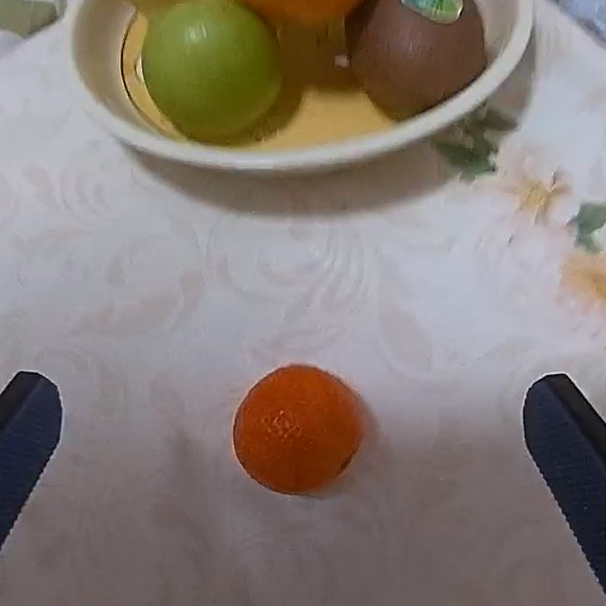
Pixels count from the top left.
nearest pick (the cream bowl near (106, 77), the kiwi near (418, 41)): the kiwi
grip width for the green apple near (210, 63): 5 centimeters
the small mandarin near (299, 428) depth (from camera): 13 centimeters
true distance the cream bowl near (106, 77) to the green apple near (210, 63): 7 centimeters
